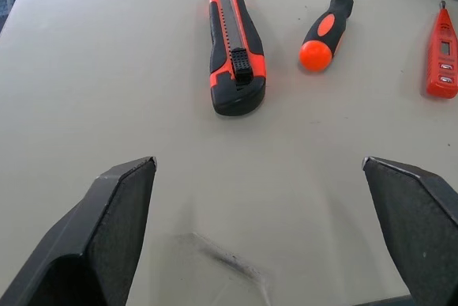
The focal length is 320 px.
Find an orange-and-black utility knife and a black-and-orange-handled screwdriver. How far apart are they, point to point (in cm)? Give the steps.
Orange-and-black utility knife: at (238, 79), depth ≈ 18.4 cm
Black-and-orange-handled screwdriver: at (322, 40), depth ≈ 19.6 cm
Gap across the image ≈ 5.9 cm
Depth gap = 19.6 - 18.4 = 1.2 cm
Straight-line distance = √(gap across the image² + depth gap²) = √(5.9² + 1.2²) = 6.0 cm
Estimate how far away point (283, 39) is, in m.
0.227
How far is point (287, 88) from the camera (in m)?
0.198
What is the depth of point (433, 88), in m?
0.184
